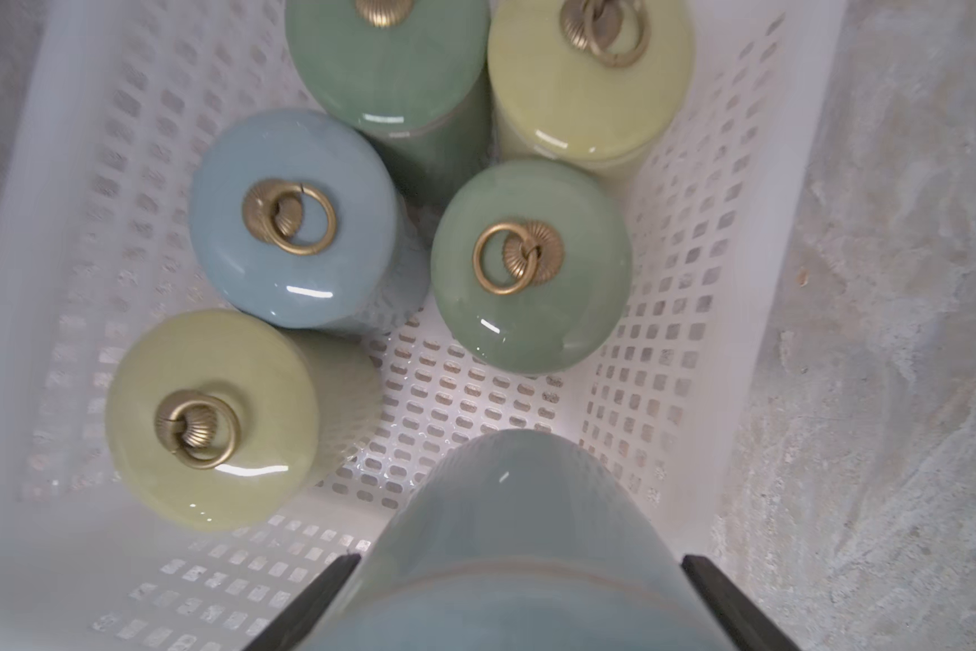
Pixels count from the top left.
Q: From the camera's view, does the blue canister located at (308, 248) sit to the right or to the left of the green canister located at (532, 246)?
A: Left.
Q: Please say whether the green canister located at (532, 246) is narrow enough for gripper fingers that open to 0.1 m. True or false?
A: True.
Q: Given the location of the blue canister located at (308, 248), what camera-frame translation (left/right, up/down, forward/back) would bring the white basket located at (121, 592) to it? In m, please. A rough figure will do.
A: Right: 0.11 m, up: 0.14 m and back: 0.04 m.
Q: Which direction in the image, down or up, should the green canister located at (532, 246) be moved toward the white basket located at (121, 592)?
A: Down.
